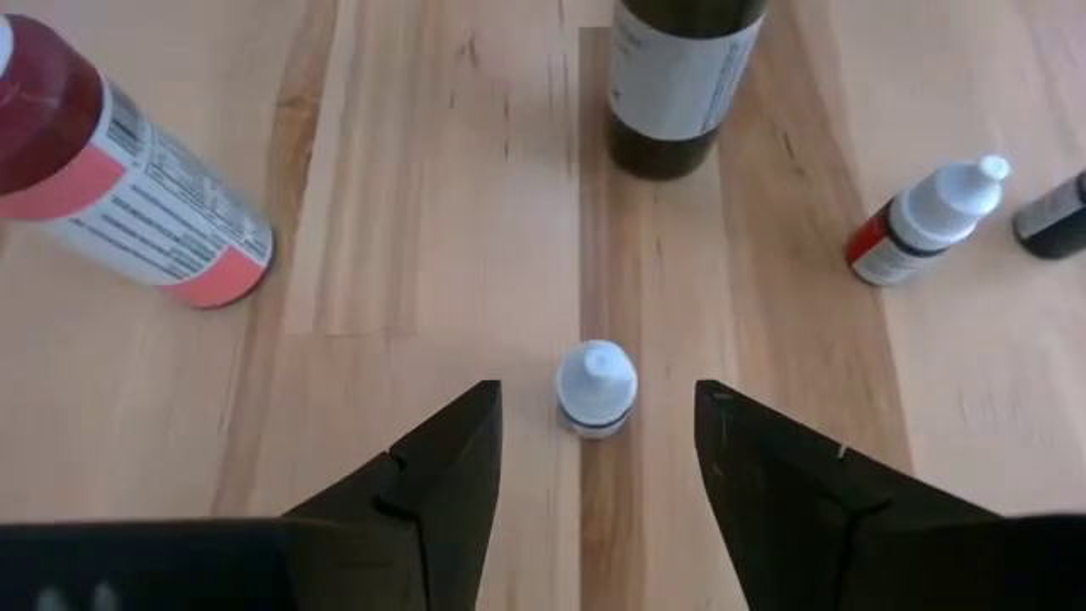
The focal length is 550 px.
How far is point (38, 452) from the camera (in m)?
0.15
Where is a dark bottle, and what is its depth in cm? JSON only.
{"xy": [681, 39], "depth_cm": 11.8}
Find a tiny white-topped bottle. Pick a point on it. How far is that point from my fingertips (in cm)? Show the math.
Where the fingertips would meet: pixel (604, 401), depth ≈ 10.9 cm
Tiny white-topped bottle: pixel (929, 218), depth ≈ 12.8 cm
Forward = object depth - fingertip depth = 12.8 - 10.9 = 1.9 cm
Right of the fingertips ≈ 7.9 cm
Down from the fingertips ≈ -4.0 cm
Straight-line distance = sqrt(forward^2 + right^2 + down^2) = sqrt(1.9^2 + 7.9^2 + (-4.0)^2) = 9.1 cm
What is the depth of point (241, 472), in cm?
14.7
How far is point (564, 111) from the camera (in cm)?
18.2
